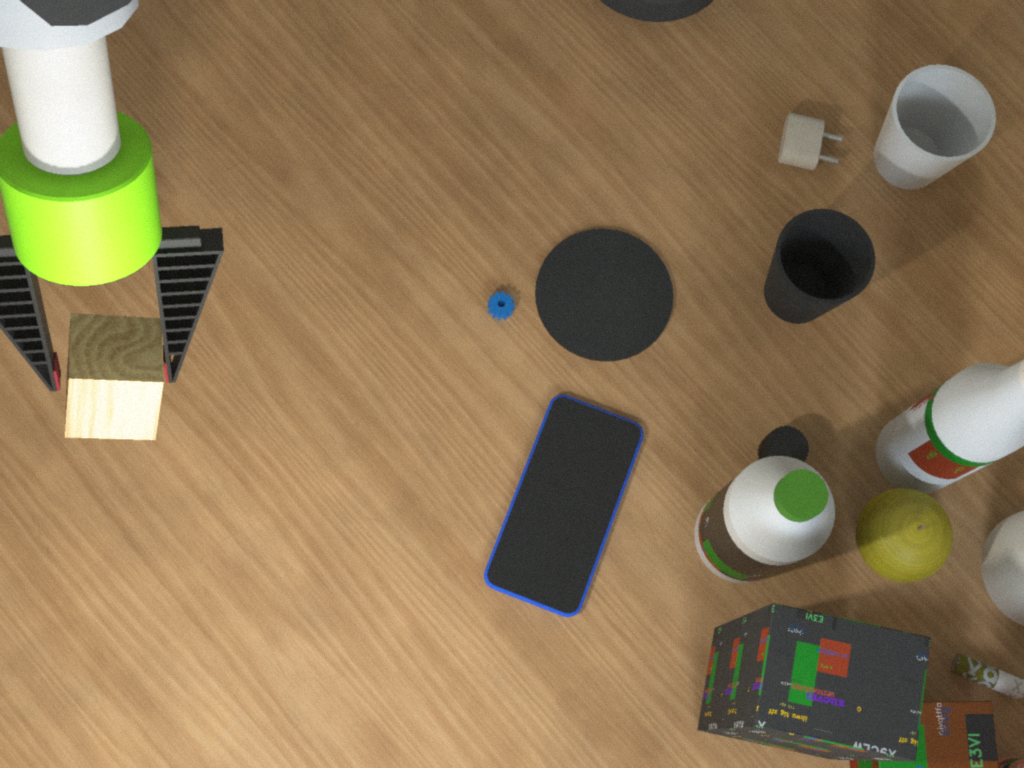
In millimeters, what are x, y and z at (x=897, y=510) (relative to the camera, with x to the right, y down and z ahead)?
(262, 86, 925)

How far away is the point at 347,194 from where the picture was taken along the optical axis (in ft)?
3.347

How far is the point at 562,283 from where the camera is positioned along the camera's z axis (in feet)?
3.306

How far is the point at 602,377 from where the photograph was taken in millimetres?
995

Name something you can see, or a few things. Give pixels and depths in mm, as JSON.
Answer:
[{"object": "gear", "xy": [501, 301], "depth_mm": 997}, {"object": "cap", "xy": [784, 444], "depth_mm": 965}]

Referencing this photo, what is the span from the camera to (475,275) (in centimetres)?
101.0

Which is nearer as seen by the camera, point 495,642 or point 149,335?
point 149,335

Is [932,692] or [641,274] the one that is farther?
[641,274]

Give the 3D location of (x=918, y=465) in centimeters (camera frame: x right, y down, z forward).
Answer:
(27.7, 5.6, 92.9)

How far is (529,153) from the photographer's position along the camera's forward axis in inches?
40.85

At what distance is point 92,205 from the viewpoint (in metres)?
0.606

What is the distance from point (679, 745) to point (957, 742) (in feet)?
0.595

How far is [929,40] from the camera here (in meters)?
1.084

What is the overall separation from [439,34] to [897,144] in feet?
1.172

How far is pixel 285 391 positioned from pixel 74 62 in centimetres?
43.5

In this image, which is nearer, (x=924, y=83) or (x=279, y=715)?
(x=279, y=715)

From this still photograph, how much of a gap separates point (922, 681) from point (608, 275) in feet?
1.240

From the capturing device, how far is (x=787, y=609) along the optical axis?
788 millimetres
